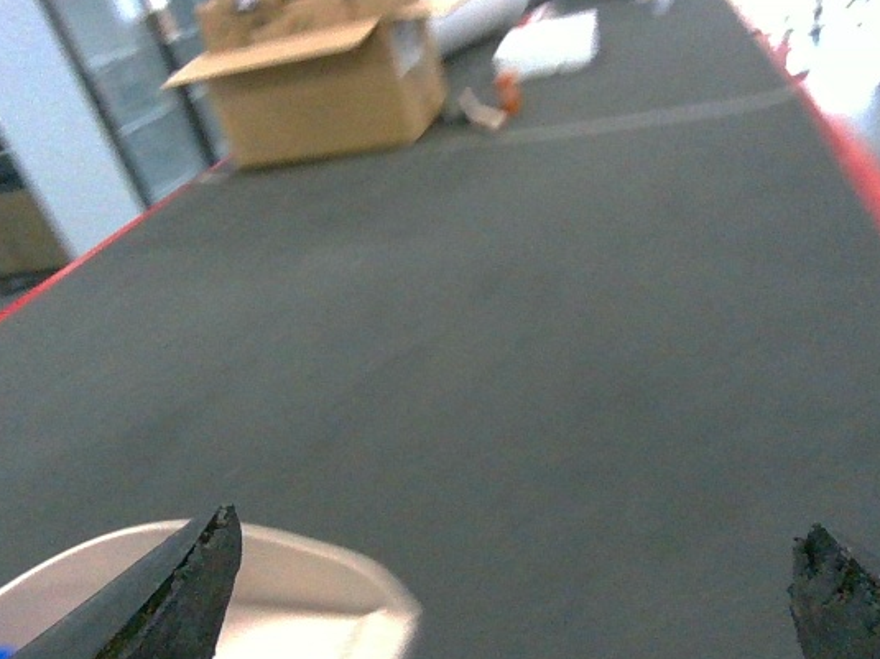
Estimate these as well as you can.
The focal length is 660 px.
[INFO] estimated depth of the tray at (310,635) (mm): 299
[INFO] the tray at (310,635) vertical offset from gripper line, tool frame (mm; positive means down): +192
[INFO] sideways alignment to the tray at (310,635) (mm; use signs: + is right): -76
